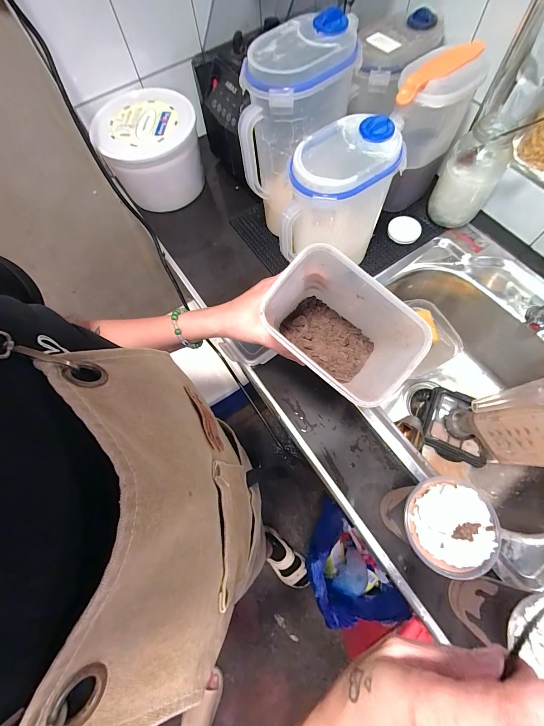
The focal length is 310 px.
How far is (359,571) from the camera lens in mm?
778

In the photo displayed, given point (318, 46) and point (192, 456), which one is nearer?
point (192, 456)

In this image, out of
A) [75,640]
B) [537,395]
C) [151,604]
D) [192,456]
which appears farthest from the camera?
[537,395]

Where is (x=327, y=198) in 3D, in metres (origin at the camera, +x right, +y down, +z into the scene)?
(0.072, -0.216, 0.403)

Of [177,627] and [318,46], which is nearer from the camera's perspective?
[177,627]

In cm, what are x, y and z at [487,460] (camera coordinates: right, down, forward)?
(42.9, 19.4, 61.2)

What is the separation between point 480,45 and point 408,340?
543 mm

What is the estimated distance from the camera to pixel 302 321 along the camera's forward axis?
427 mm

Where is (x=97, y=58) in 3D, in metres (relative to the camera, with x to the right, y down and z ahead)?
(-0.320, -0.557, 0.562)

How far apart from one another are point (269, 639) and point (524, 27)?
166.3 centimetres

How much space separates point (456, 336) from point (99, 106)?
34.48 inches

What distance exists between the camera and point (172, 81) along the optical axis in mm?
653

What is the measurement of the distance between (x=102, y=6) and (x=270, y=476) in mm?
1370

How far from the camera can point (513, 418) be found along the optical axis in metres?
0.53

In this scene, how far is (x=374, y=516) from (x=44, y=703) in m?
0.42

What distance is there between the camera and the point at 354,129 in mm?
426

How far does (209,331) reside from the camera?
1.226ft

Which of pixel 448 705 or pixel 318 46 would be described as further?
pixel 318 46

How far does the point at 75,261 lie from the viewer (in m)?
0.90

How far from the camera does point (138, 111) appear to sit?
0.62m

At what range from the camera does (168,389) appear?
0.840 feet

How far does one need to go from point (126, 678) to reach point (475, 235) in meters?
0.81

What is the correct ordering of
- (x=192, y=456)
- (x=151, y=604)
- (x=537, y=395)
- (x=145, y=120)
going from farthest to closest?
(x=145, y=120), (x=537, y=395), (x=192, y=456), (x=151, y=604)
